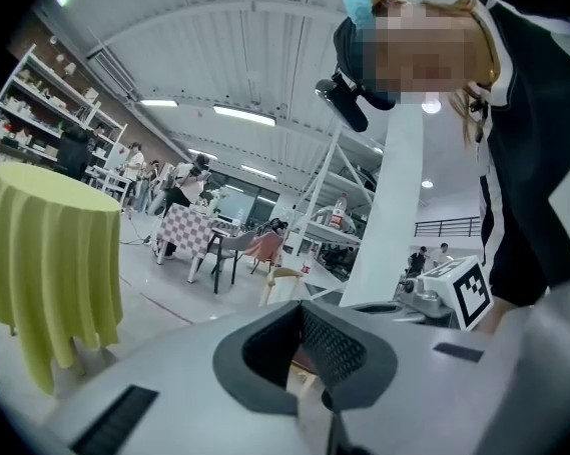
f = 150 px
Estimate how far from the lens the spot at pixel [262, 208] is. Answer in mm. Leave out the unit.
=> 5265
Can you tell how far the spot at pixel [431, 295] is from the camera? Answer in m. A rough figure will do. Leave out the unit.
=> 0.12
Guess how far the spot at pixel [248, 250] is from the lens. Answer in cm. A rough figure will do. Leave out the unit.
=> 290
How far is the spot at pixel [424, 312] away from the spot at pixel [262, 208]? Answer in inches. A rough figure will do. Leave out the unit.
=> 208
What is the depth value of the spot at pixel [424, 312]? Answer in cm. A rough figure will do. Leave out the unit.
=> 11
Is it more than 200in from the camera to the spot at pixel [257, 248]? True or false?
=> false
